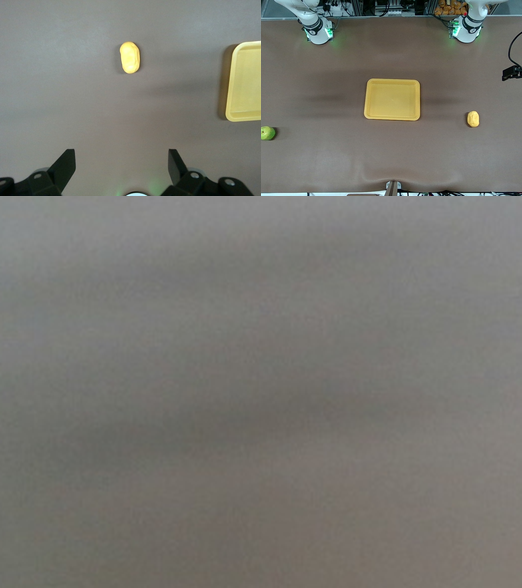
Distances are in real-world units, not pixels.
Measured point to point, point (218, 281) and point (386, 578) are 10.1 in apart.
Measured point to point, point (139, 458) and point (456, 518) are 9.4 in apart.
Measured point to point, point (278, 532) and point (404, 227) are 9.7 in apart.
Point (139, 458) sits 23.3 in from the camera.
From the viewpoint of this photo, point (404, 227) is 20.1 in away.
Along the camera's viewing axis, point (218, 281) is 21.4 in out.
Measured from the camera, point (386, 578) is 23.3 in away.
